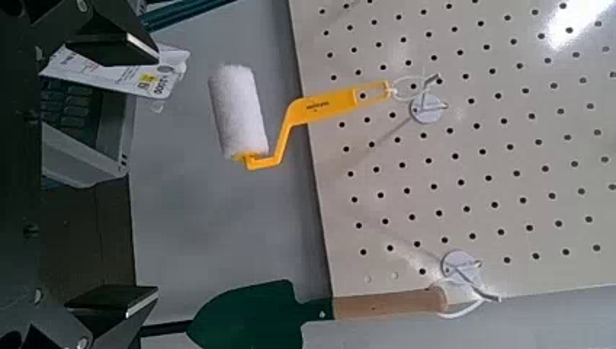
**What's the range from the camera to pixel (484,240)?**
About 13.0in.

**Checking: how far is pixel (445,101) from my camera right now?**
About 13.8in.

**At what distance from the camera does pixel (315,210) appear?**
About 15.3in.

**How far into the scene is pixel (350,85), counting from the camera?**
About 14.5in.

